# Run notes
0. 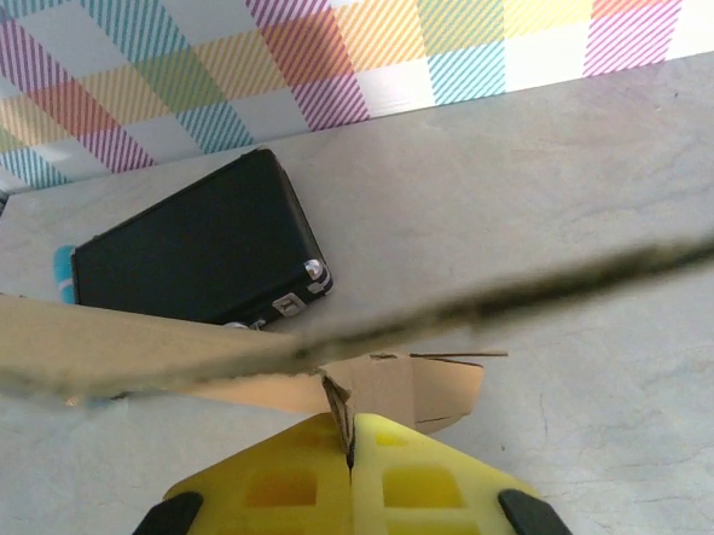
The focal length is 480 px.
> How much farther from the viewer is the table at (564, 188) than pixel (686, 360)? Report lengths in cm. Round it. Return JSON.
{"value_cm": 10}
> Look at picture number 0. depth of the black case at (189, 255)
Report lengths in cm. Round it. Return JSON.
{"value_cm": 54}
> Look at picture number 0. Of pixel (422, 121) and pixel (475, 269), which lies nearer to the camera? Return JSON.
{"value": "pixel (475, 269)"}
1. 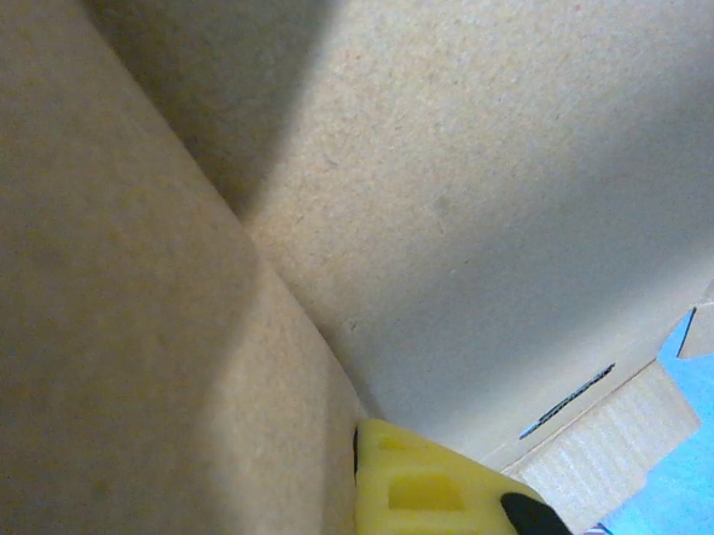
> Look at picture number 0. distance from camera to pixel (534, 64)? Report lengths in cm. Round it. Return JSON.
{"value_cm": 56}
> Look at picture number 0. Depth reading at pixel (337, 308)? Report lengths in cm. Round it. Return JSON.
{"value_cm": 53}
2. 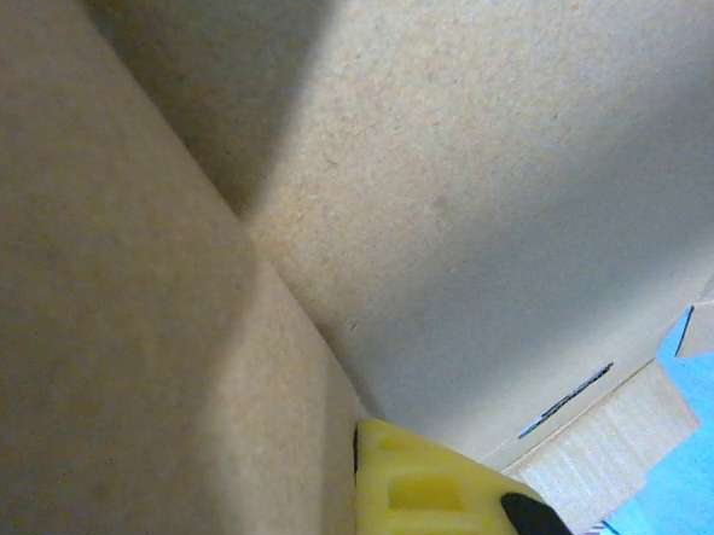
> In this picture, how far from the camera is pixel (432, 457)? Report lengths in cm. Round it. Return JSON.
{"value_cm": 8}
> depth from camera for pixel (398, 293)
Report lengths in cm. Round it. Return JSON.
{"value_cm": 9}
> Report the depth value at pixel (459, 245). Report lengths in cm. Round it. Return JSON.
{"value_cm": 9}
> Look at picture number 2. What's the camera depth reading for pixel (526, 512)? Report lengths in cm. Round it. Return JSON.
{"value_cm": 6}
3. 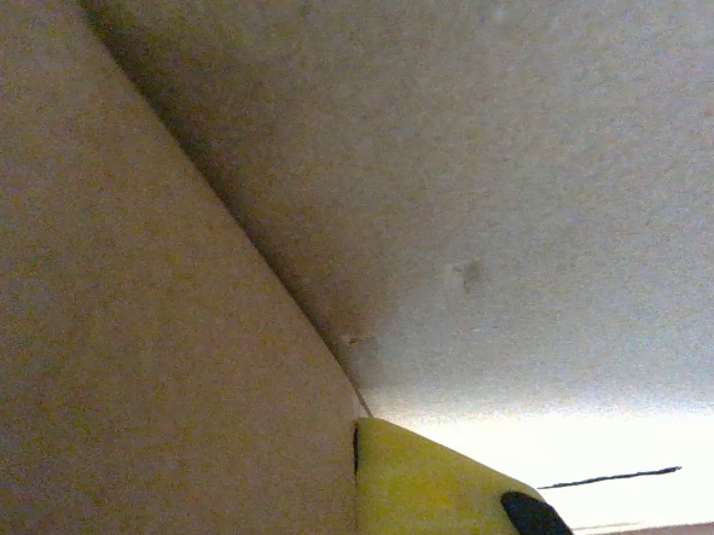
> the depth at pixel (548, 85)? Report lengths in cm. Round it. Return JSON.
{"value_cm": 5}
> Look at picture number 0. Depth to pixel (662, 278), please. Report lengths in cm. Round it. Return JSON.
{"value_cm": 45}
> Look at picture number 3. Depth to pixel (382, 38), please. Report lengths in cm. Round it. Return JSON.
{"value_cm": 4}
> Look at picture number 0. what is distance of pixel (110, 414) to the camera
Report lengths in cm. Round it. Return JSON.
{"value_cm": 55}
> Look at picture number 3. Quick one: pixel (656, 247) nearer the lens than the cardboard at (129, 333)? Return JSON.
{"value": false}
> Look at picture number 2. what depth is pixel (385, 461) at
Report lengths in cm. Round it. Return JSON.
{"value_cm": 8}
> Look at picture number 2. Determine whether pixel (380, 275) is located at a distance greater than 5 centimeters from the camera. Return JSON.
{"value": true}
